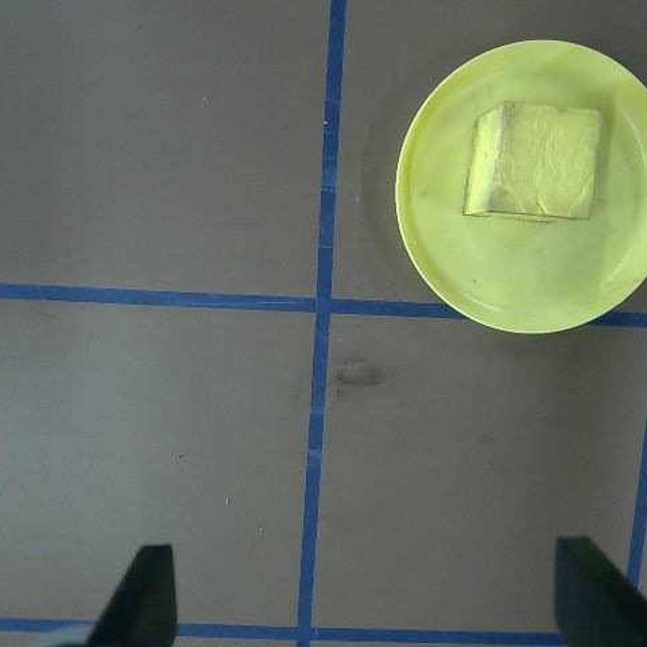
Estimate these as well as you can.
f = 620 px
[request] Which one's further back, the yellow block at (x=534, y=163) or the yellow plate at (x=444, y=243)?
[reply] the yellow plate
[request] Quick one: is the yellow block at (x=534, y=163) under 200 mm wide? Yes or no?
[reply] yes
